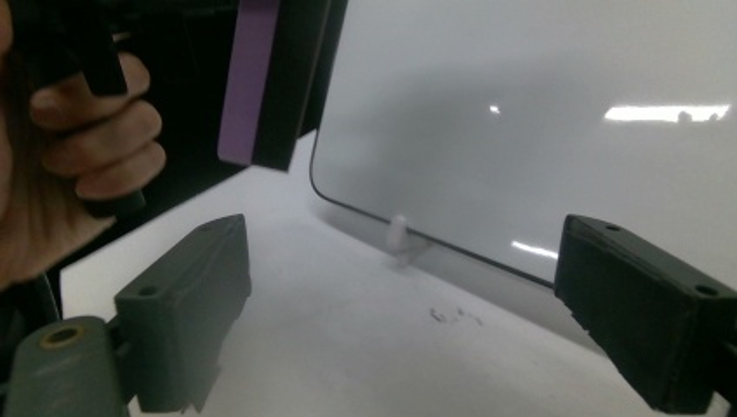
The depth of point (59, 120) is 14.6 centimeters.
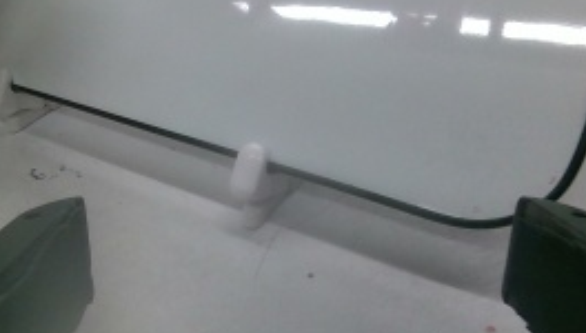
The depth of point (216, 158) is 23.8 centimeters.
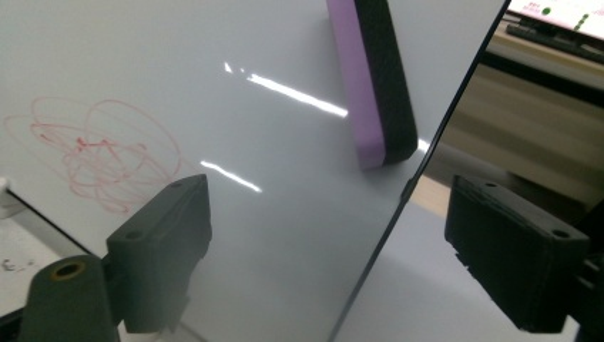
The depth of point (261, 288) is 18.8 centimeters.
